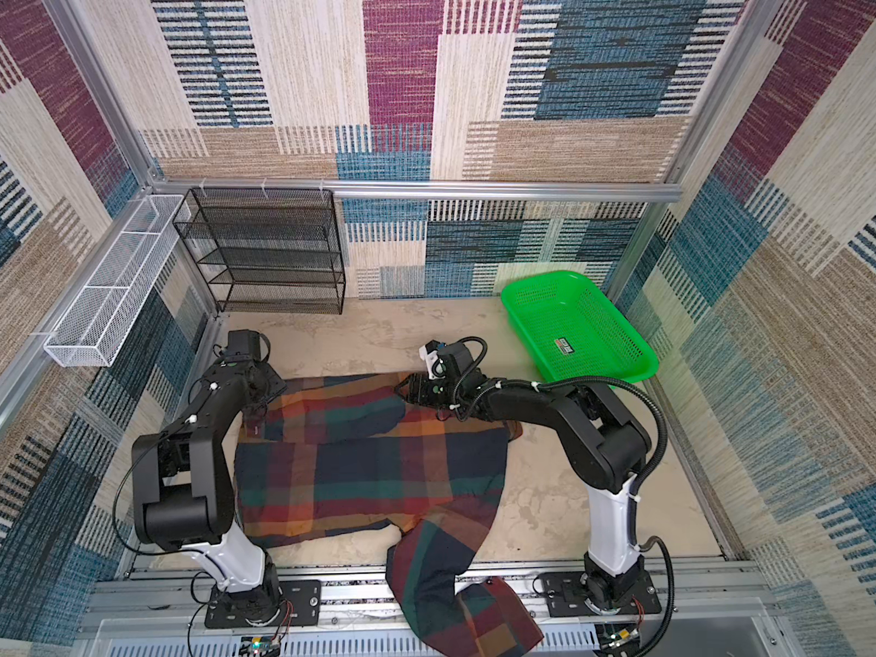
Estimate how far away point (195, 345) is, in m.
1.179
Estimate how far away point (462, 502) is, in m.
0.848
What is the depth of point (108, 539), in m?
0.813
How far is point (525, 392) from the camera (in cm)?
65.4
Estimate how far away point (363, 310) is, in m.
1.227
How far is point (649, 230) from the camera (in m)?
1.065
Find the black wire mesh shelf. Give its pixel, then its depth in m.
(256, 249), 1.128 m
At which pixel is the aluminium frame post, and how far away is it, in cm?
(670, 184), 96.3 cm
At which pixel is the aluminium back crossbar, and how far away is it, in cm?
(670, 190), 96.3 cm
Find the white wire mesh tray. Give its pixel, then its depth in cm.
(100, 320), 73.1 cm
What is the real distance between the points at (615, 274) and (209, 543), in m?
1.195
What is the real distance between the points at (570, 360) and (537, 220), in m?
0.376
